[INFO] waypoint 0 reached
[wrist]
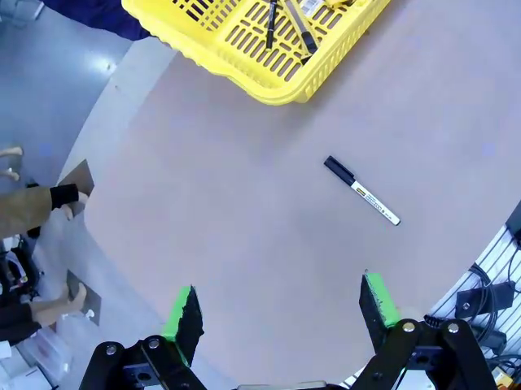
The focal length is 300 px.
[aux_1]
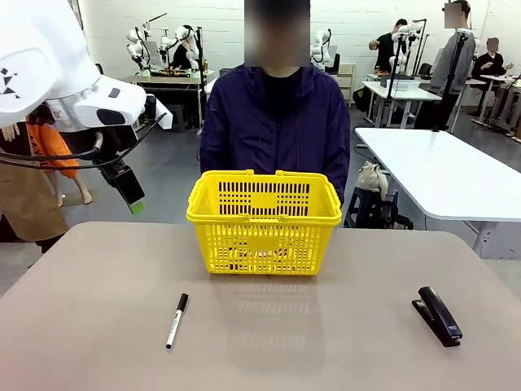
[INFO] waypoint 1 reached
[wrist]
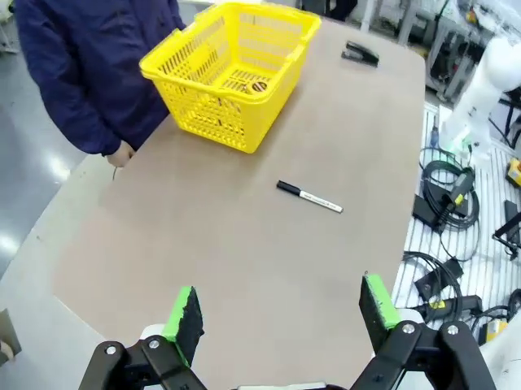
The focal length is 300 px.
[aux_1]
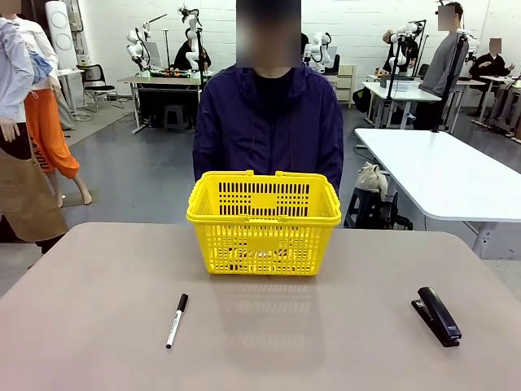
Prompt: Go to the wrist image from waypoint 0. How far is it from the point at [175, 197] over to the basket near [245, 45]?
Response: approximately 27.5 centimetres

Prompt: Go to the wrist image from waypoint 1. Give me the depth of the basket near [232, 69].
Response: approximately 75.4 centimetres

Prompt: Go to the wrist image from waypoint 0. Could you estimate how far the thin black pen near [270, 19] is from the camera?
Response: approximately 39.6 centimetres

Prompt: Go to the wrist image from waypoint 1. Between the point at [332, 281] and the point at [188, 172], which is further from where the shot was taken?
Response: the point at [188, 172]

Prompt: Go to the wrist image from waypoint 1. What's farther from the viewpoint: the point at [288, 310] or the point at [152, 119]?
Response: the point at [152, 119]

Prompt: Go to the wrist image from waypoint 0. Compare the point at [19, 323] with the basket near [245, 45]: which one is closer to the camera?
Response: the basket near [245, 45]

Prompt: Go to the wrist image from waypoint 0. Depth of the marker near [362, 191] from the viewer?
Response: approximately 39.6 centimetres

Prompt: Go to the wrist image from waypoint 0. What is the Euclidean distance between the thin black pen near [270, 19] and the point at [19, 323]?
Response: approximately 178.5 centimetres

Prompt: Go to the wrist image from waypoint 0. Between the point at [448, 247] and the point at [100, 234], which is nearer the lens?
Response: the point at [448, 247]

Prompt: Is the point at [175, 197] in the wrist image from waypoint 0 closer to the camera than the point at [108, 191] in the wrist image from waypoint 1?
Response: yes

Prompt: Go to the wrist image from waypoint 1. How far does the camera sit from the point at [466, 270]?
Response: approximately 64.1 centimetres

